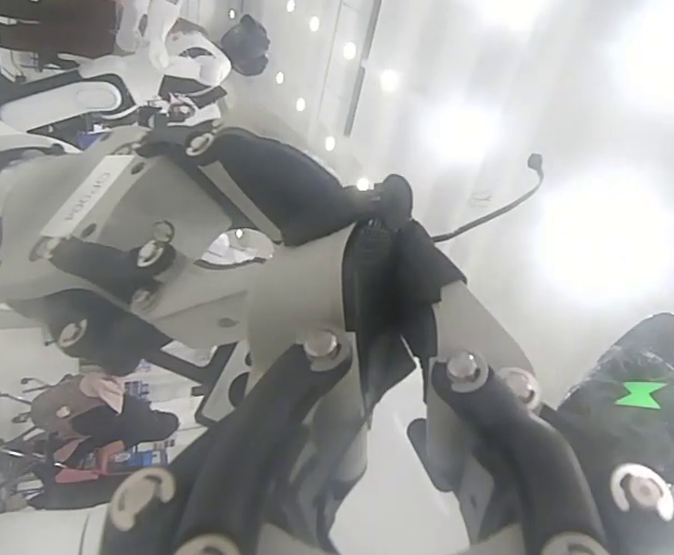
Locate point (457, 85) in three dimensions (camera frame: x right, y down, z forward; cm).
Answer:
(104.5, -165.0, 398.0)

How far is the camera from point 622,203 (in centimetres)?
252.1

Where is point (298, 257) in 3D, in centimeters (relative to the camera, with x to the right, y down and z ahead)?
(-0.8, -0.6, 12.4)

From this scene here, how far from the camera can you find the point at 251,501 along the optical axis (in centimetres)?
7.5

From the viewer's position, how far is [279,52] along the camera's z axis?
6834 mm

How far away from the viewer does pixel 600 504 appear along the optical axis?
7.3 centimetres

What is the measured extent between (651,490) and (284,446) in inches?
2.30

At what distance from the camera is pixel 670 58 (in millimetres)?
2102

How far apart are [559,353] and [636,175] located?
1297mm

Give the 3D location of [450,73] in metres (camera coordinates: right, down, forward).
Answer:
(1.012, -1.796, 4.076)

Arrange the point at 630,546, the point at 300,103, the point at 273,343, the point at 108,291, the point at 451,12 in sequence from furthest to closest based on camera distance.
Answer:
the point at 300,103 → the point at 451,12 → the point at 108,291 → the point at 273,343 → the point at 630,546

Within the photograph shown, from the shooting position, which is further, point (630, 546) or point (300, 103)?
point (300, 103)

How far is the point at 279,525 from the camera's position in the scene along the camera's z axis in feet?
0.26

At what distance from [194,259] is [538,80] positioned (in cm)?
342.2

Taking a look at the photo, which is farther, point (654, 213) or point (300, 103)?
point (300, 103)

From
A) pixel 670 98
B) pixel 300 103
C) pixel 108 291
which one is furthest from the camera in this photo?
pixel 300 103

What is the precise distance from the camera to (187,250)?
0.570 feet

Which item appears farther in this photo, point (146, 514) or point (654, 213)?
point (654, 213)

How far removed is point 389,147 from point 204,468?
212.74 inches

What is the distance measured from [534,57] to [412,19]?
2023 millimetres

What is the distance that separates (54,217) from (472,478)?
0.551 ft

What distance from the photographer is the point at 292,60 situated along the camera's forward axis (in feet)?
22.05

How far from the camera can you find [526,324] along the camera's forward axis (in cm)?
341.9
